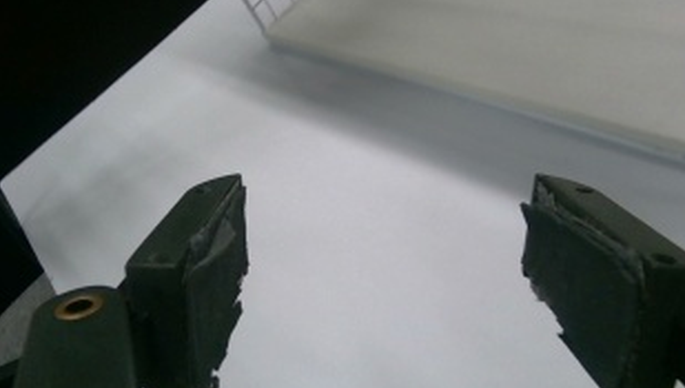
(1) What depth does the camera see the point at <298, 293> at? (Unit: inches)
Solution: That's 10.7 inches.
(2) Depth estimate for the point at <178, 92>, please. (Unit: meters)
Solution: The camera is 0.457 meters from the point at <178, 92>.
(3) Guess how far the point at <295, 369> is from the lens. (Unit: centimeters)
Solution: It's about 24.5 centimeters away.
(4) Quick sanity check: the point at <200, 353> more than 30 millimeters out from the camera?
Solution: Yes.
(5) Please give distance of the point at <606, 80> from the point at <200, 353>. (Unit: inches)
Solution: 10.0 inches or so.
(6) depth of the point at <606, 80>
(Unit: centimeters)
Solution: About 25.1 centimeters from the camera.
